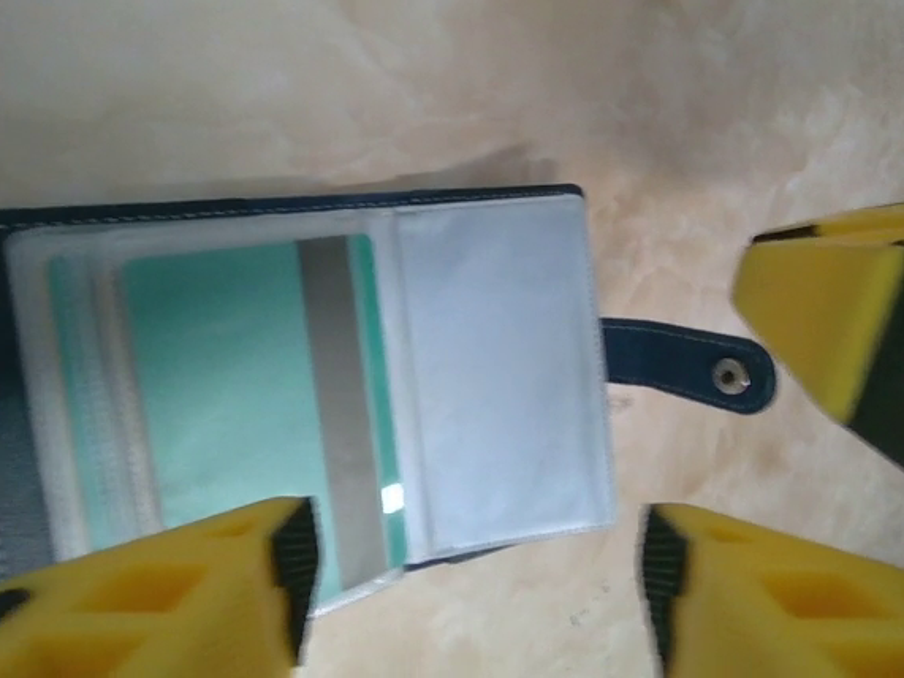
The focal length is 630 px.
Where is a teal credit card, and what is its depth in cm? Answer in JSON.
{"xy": [255, 341], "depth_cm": 13.9}
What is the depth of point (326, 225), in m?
0.15
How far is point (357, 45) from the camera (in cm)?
16.0
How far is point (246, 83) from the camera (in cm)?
14.4
